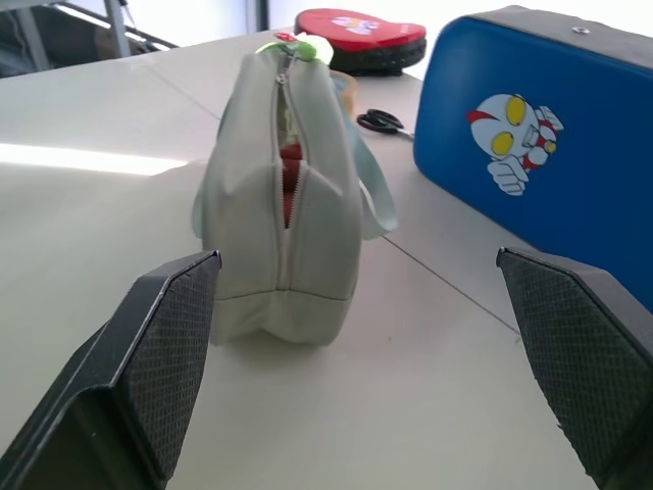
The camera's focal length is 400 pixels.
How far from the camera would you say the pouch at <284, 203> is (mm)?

The depth is 230 millimetres.

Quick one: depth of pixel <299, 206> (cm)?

It's roughly 22.6 centimetres from the lens.

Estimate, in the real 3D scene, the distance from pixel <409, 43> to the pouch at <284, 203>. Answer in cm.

~60.0 centimetres

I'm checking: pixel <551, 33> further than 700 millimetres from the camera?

No.

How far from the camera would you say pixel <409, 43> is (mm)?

Close to 702 millimetres.

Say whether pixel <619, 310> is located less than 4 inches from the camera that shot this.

Yes.

